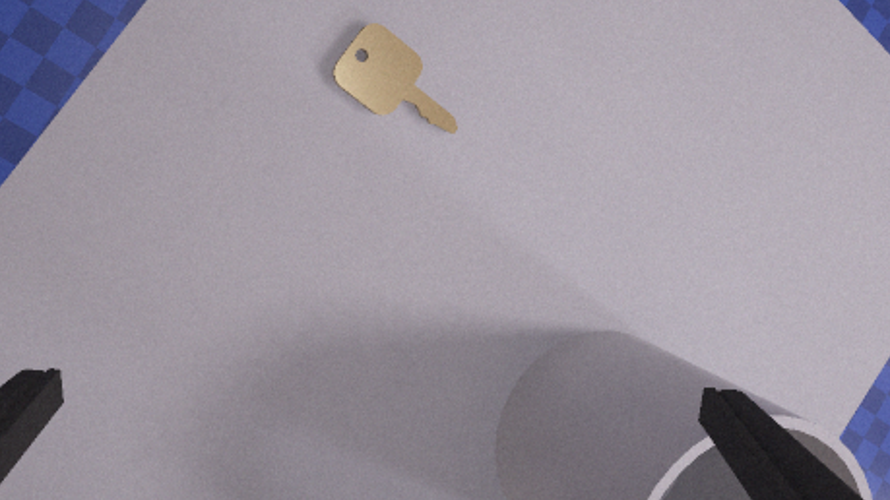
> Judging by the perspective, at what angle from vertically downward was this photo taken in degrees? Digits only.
22
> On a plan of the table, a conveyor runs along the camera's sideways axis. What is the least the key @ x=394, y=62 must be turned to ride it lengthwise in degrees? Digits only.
38
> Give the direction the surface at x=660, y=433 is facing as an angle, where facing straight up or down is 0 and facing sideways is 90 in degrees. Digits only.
90
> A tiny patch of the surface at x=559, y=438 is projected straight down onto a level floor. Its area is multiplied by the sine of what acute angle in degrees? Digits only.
0
